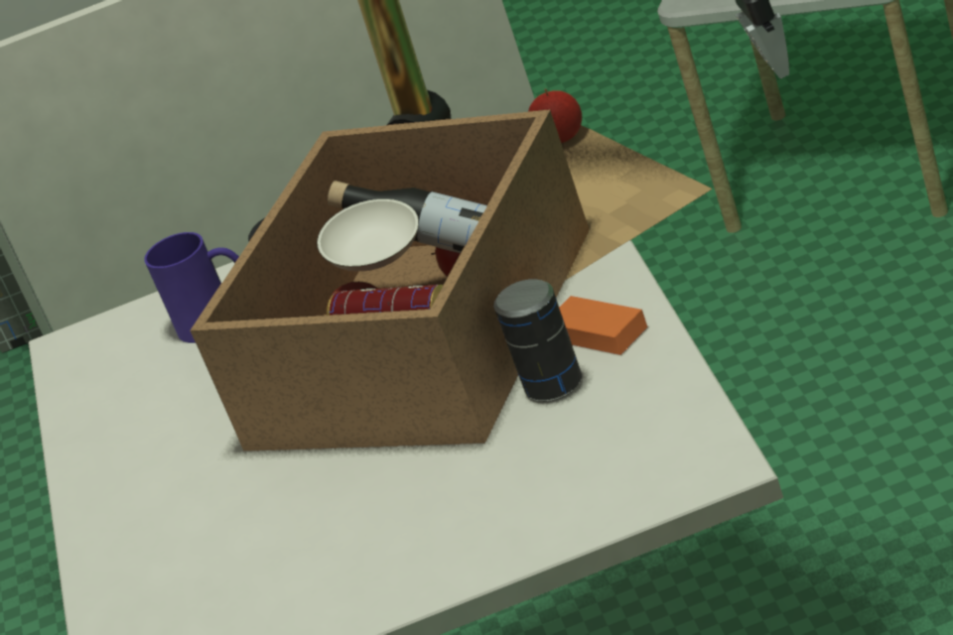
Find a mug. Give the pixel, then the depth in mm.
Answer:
(185, 278), 2886 mm

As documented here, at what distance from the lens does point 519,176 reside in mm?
2700

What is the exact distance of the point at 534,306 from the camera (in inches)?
100.24

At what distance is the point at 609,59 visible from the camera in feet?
16.66

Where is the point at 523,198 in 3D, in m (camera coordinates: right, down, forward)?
(0.053, -0.133, 2.707)

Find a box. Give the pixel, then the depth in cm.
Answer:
[602, 324], 265.5 cm

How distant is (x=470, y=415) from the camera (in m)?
2.56

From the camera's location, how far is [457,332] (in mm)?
2534

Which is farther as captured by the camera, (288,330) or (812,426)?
(812,426)

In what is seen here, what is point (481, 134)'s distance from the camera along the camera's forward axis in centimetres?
282.5

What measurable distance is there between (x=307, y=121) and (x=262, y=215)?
155 millimetres

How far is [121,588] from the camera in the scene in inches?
100.95

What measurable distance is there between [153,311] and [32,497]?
4.655ft

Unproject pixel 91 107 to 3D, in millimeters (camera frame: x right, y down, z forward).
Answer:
(-522, -285, 3274)

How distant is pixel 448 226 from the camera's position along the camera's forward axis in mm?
2747

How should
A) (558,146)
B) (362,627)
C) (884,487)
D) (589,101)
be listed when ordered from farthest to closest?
1. (589,101)
2. (884,487)
3. (558,146)
4. (362,627)

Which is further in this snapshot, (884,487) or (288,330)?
(884,487)

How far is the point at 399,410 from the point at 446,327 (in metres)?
0.13

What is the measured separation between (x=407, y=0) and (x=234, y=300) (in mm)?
765
